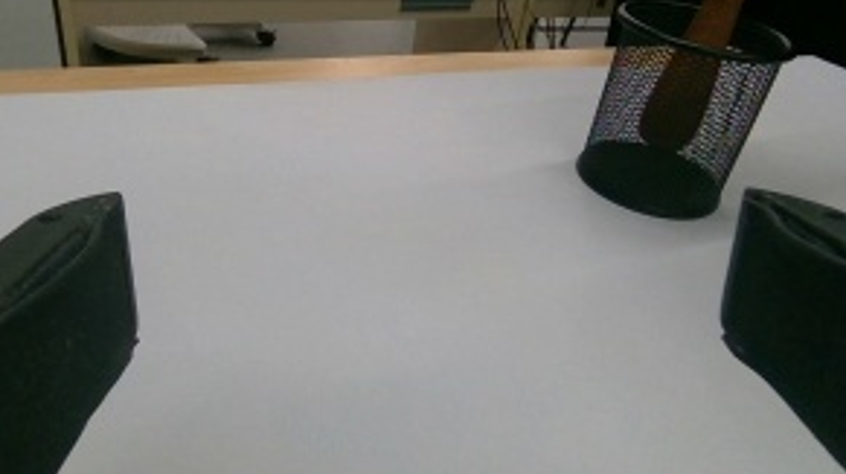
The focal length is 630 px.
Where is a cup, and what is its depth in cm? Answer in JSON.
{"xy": [658, 173], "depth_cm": 34.1}
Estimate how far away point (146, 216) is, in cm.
30.2
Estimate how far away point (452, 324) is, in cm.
25.9
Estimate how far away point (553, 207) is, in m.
0.346
